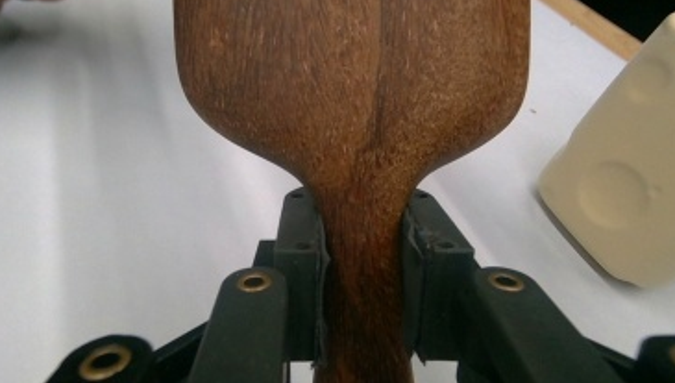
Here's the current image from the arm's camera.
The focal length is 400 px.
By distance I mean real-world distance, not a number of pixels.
How far is it from pixel x=535, y=195 over to pixel x=65, y=174?
About 10.5 in
Guess how far pixel x=104, y=93 is from the lens.
About 9.8 in
Checking: how far is pixel x=337, y=315 from my camera right now?
About 3.2 in
Now find how far pixel x=106, y=234 is from pixel x=442, y=17.
About 7.2 in
Which one's nearer, pixel x=535, y=195 or pixel x=442, y=17?
Pixel x=442, y=17
What depth would a depth sensor at the camera report for pixel x=65, y=174?
About 8.2 in
Is it pixel x=10, y=71 or pixel x=106, y=234 that's farther from the camera?
Pixel x=10, y=71
What's the spatial distance between pixel x=104, y=93 and pixel x=10, y=71?
About 2.5 in
